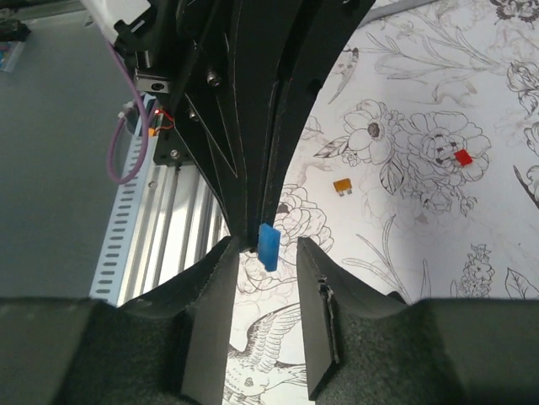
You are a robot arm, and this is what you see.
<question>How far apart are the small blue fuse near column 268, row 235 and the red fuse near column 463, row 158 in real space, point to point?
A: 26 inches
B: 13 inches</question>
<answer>B</answer>
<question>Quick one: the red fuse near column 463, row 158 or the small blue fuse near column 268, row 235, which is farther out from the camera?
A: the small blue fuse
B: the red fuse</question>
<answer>B</answer>
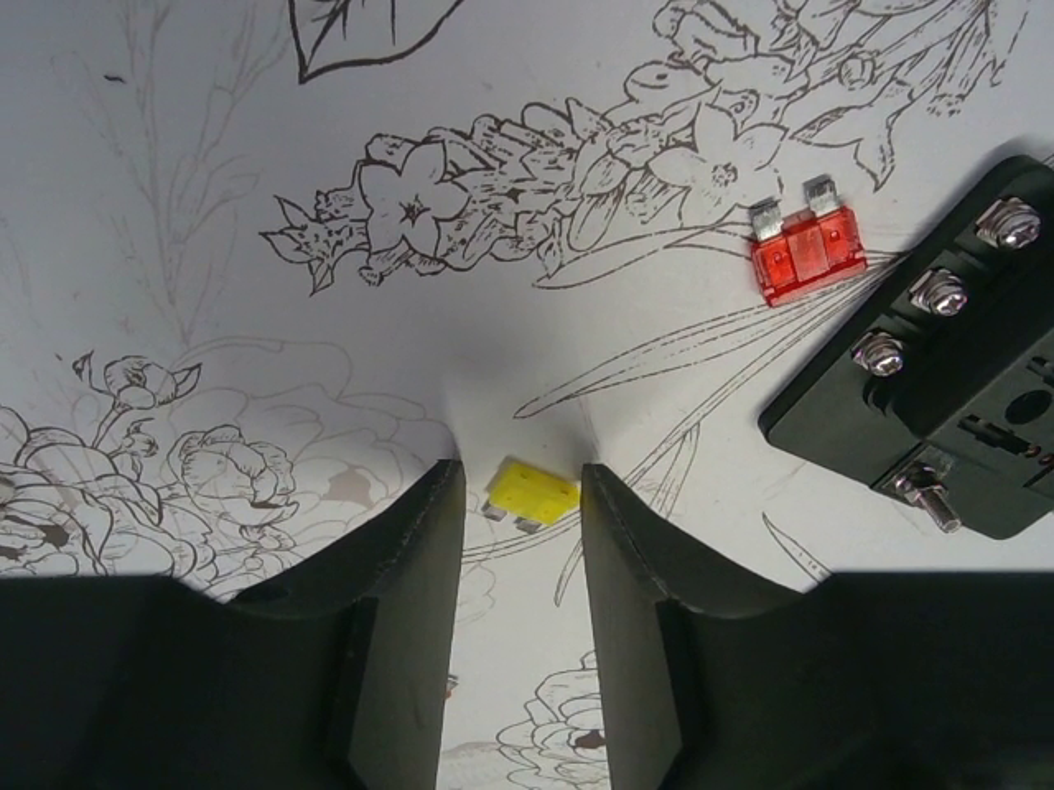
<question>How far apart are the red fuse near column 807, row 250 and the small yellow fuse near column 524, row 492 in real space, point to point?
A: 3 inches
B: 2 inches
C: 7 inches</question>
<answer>A</answer>
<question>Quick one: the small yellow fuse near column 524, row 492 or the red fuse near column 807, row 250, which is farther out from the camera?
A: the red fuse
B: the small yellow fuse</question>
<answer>B</answer>
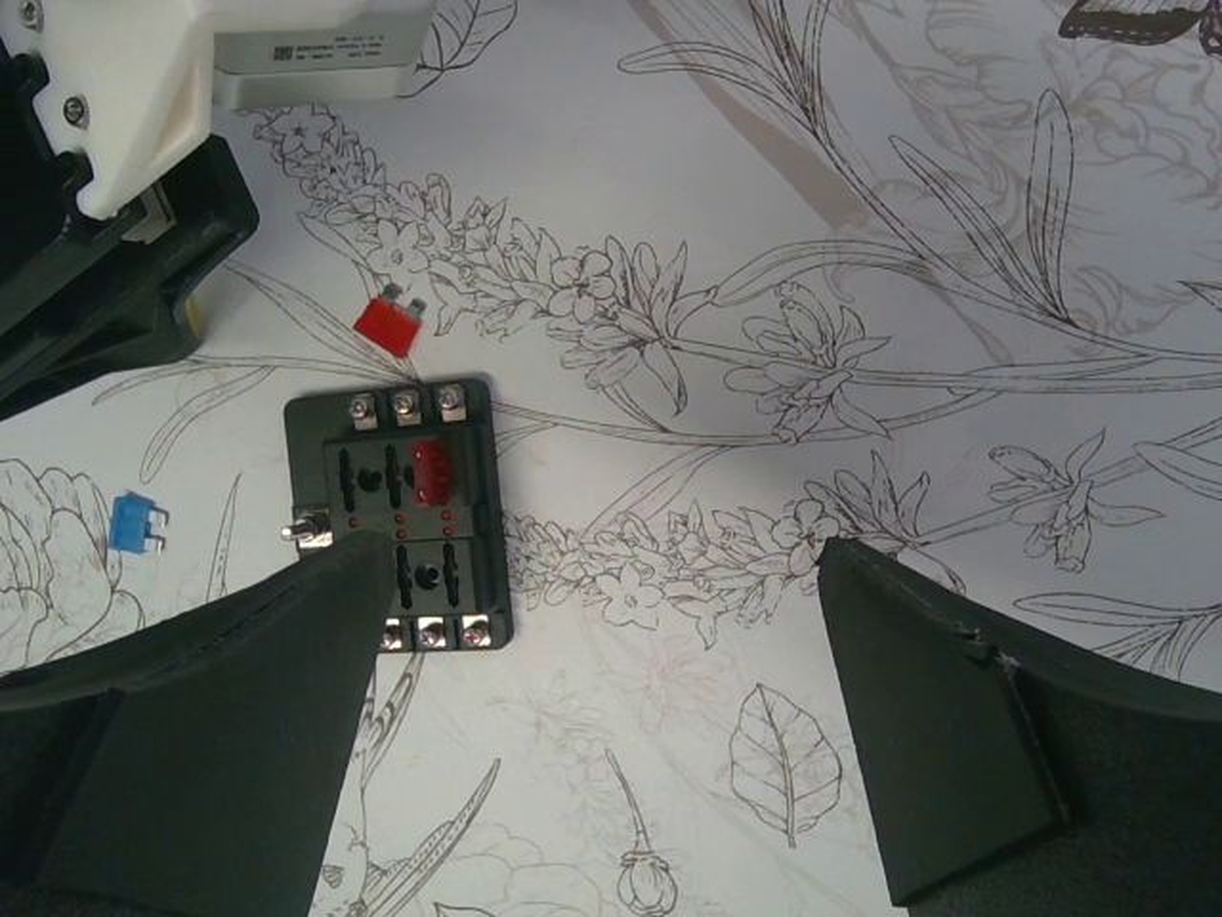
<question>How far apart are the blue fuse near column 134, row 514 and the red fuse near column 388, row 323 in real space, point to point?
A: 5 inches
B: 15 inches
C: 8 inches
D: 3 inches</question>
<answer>A</answer>
